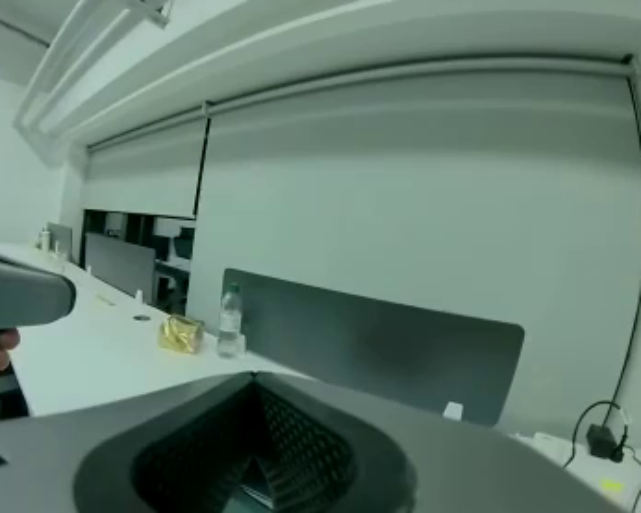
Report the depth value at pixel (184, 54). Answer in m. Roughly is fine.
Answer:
The depth is 1.11m.
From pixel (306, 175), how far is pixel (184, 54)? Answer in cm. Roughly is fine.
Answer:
That's roughly 95cm.
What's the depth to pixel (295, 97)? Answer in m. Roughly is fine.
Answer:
Close to 1.09m.
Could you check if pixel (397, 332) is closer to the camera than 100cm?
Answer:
Yep.
